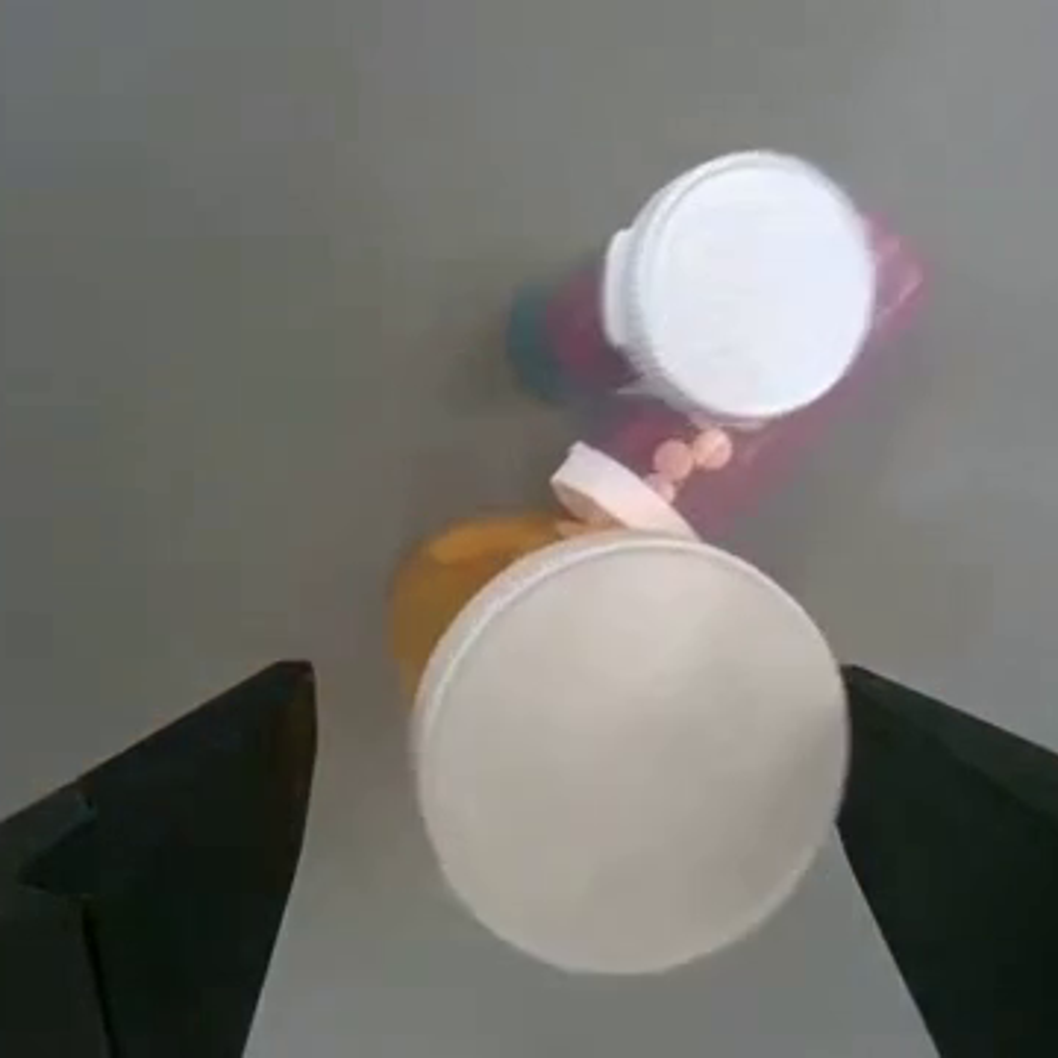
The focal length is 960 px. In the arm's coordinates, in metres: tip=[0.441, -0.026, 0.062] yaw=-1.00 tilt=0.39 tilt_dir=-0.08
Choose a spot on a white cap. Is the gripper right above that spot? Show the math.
White cap: pixel (630, 747)
Spot straight below the gripper: (572, 704)
Gap right in the picture ≈ 0.000 m
Gap up in the picture ≈ 0.000 m
Picture right, in the arm's axes = (cos(yaw), sin(yaw)) = (cos(-1.00), sin(-1.00)) = (0.540, -0.841)
Picture up, in the arm's axes = (-sin(yaw), cos(yaw)) = (0.841, 0.540)
Move = gap right * picture right + gap up * picture up = 0.000 * (0.540, -0.841) + 0.000 * (0.841, 0.540) = (0.000, 0.000) m
Target = tip + move = (0.441, -0.026) + (0.000, 0.000) = (0.441, -0.026) m
Distance to move = sqrt(0.000^2 + 0.000^2) = 0.000 m
Lined up (within 0.02 m)? 0.000 < 0.02, so yes
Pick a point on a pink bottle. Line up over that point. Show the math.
Pink bottle: pixel (742, 280)
Spot straight below the gripper: (572, 704)
Gap right in the picture ≈ 0.012 m
Gap up in the picture ≈ 0.046 m
Picture right, in the arm's axes = (cos(yaw), sin(yaw)) = (cos(-1.00), sin(-1.00)) = (0.540, -0.841)
Picture up, in the arm's axes = (-sin(yaw), cos(yaw)) = (0.841, 0.540)
Move = gap right * picture right + gap up * picture up = 0.012 * (0.540, -0.841) + 0.046 * (0.841, 0.540) = (0.045, 0.015) m
Target = tip + move = (0.441, -0.026) + (0.045, 0.015) = (0.486, -0.011) m
Distance to move = sqrt(0.045^2 + 0.015^2) = 0.047 m
Lined up already (within 0.02 m)? 0.047 >= 0.02, so no
